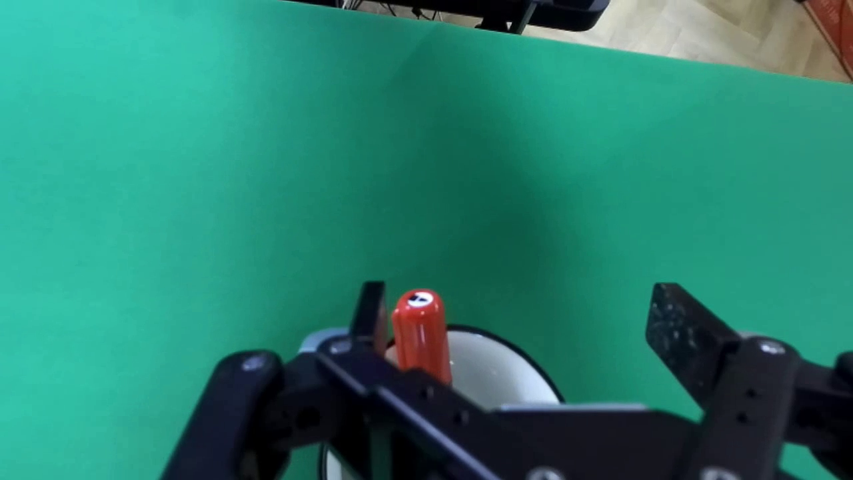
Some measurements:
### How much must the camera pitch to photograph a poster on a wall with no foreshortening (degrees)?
62 degrees.

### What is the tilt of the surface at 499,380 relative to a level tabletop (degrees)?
19 degrees.

